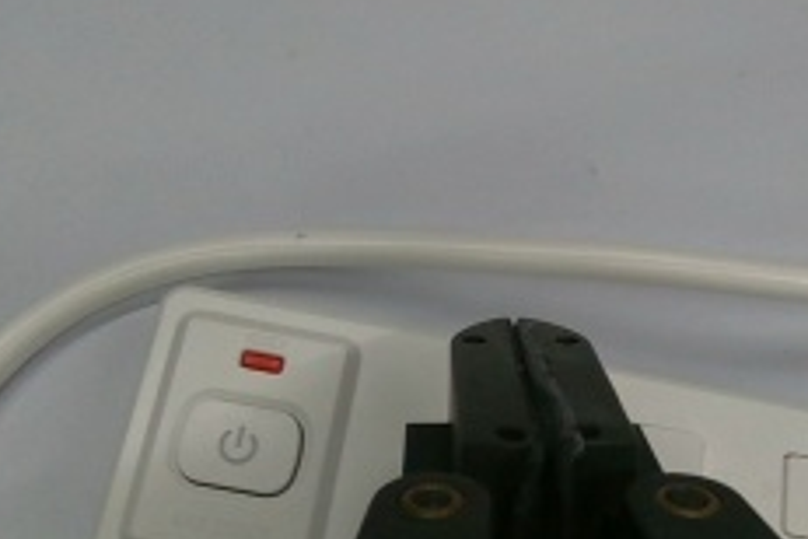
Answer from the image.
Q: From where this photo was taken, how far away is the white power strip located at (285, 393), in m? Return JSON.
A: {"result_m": 0.12}
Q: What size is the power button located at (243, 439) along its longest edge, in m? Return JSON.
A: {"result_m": 0.02}
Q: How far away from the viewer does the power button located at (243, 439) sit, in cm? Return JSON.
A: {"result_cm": 12}
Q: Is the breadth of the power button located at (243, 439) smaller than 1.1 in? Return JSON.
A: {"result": true}
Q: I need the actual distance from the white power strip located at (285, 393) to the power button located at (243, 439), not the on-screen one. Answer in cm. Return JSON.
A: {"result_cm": 1}
